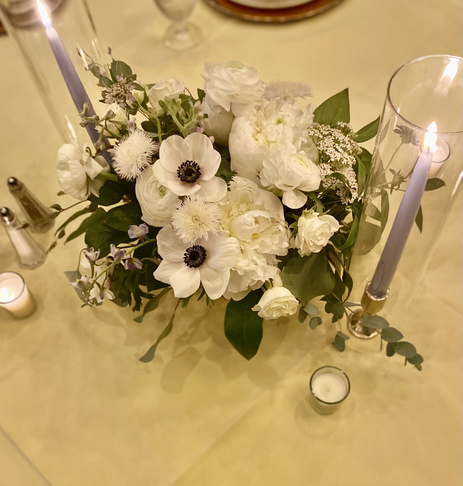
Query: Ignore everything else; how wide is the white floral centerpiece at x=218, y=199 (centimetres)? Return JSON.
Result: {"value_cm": 31.6}
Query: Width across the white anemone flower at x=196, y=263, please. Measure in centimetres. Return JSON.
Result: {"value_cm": 7.0}
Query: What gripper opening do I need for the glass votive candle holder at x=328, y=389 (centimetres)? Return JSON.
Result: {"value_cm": 4.8}
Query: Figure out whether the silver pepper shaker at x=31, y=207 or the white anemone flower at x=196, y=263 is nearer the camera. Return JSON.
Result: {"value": "white anemone flower"}
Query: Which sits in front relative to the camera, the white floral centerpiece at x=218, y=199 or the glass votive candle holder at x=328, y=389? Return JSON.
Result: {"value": "white floral centerpiece"}
